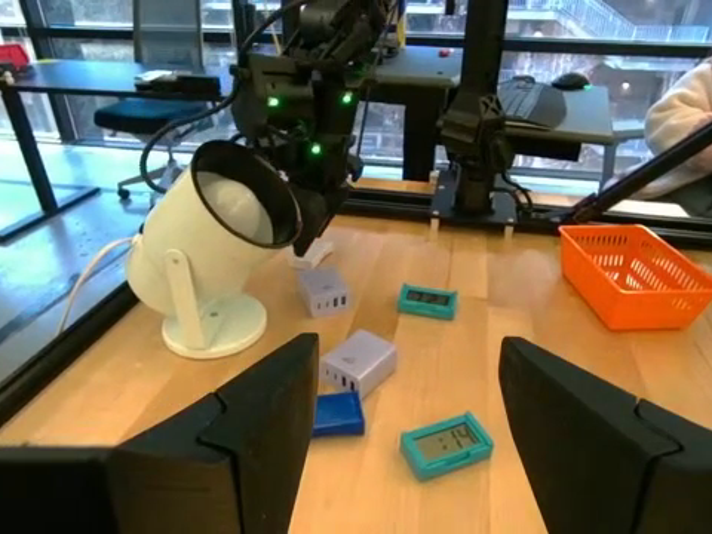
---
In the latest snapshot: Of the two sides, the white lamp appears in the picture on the left.
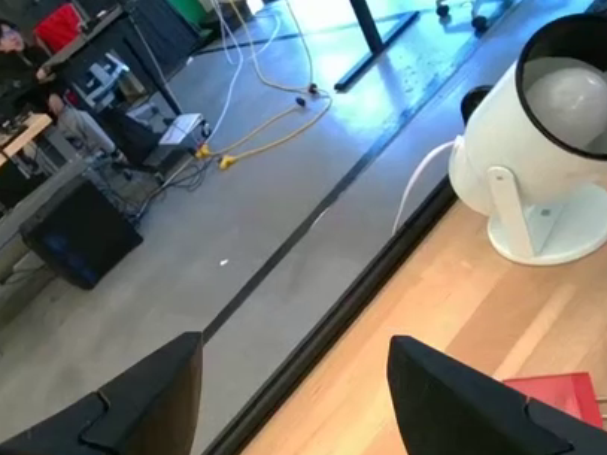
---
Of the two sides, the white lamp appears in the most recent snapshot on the right.
